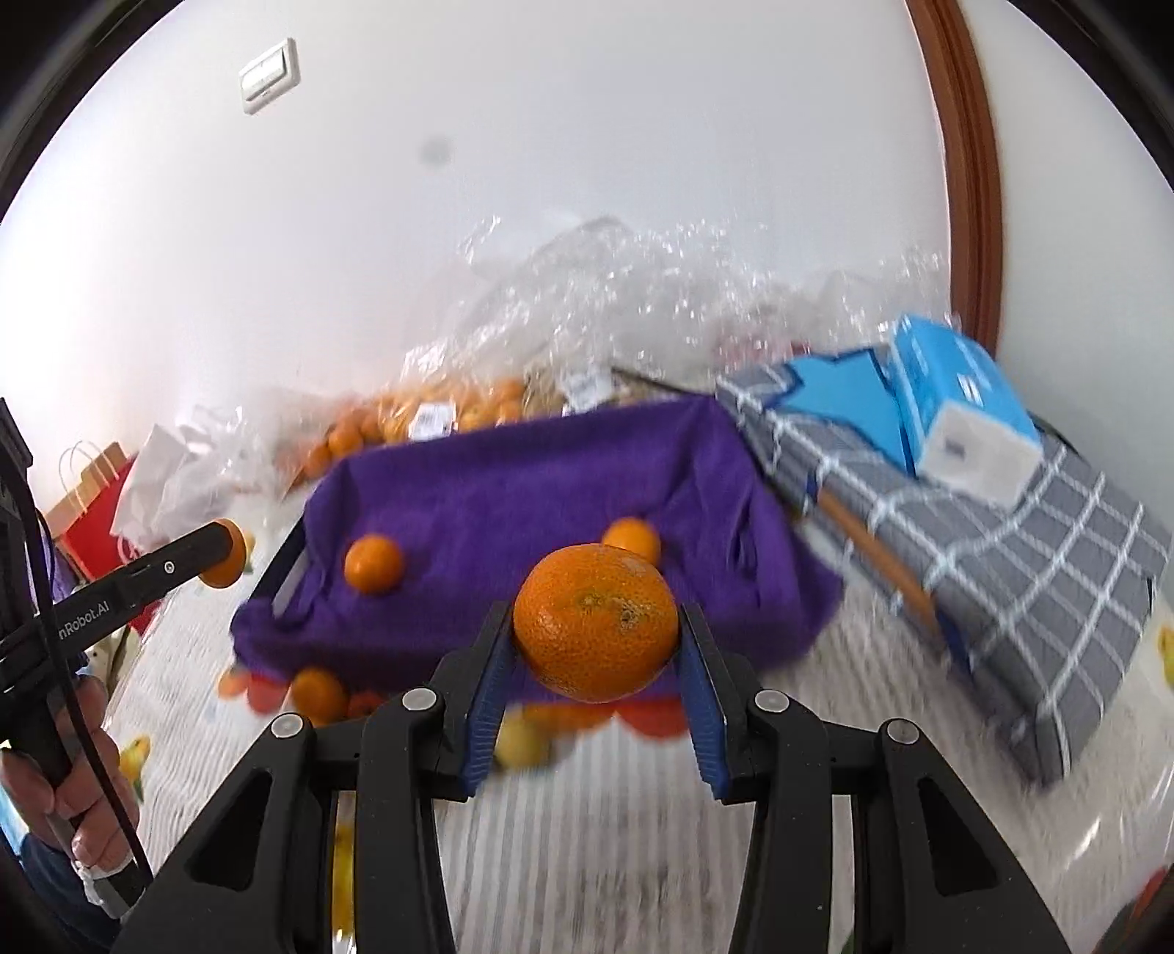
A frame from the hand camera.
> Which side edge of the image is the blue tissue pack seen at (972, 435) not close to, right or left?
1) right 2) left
2
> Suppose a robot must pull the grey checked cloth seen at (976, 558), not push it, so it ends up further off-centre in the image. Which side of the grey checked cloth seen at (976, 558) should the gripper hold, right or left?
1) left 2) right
2
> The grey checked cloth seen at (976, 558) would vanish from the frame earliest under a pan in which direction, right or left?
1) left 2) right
1
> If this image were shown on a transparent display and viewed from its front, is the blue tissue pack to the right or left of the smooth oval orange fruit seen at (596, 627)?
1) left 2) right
2
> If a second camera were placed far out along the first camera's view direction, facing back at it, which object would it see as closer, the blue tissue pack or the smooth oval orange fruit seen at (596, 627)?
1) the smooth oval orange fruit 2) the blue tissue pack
2
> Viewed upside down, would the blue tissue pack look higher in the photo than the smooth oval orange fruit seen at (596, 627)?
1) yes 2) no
2
